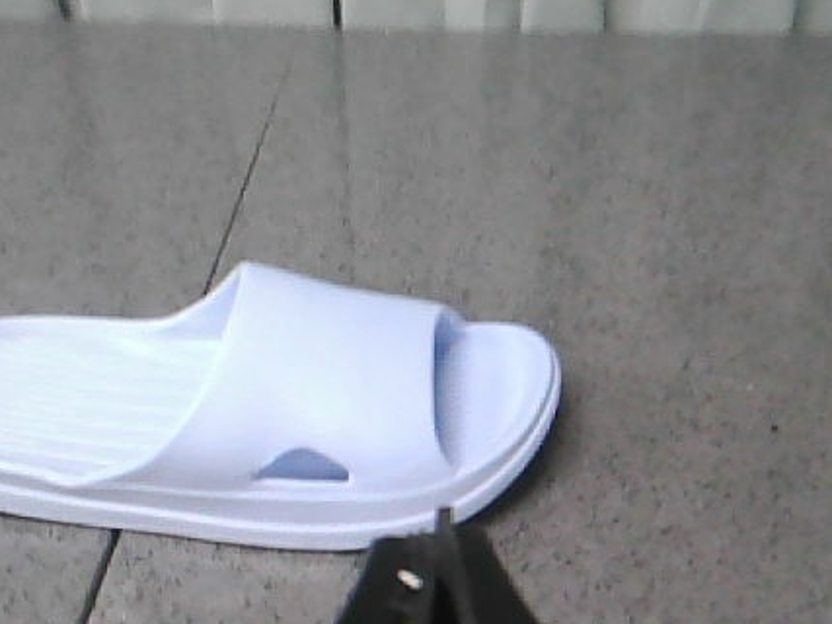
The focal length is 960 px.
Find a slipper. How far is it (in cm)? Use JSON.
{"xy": [295, 410], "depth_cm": 31.3}
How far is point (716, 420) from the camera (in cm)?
37.2
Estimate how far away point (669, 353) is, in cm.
40.4
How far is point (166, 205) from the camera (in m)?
0.498
